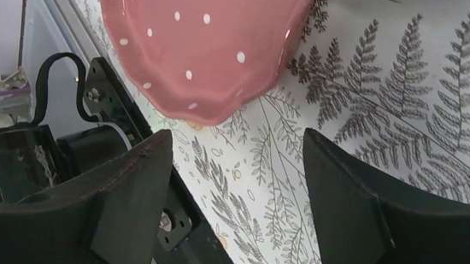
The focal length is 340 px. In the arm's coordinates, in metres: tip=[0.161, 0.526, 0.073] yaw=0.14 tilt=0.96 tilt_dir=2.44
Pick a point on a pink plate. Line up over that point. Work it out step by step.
Pink plate: at (207, 1)
Going straight down, the gripper lands at: (301, 115)
Offset right in the picture: about -0.063 m
Offset up in the picture: about 0.062 m
Picture right, in the arm's axes = (cos(yaw), sin(yaw)) = (cos(0.14), sin(0.14)) = (0.990, 0.140)
Picture up, in the arm's axes = (-sin(yaw), cos(yaw)) = (-0.140, 0.990)
Move = offset right * picture right + offset up * picture up = -0.063 * (0.990, 0.140) + 0.062 * (-0.140, 0.990) = (-0.071, 0.053) m
New position = tip + move = (0.161, 0.526) + (-0.071, 0.053) = (0.090, 0.579) m
Distance to move = sqrt((-0.071)^2 + 0.053^2) = 0.089 m
Lined up before the move (within 0.02 m)? 0.089 >= 0.02, so no
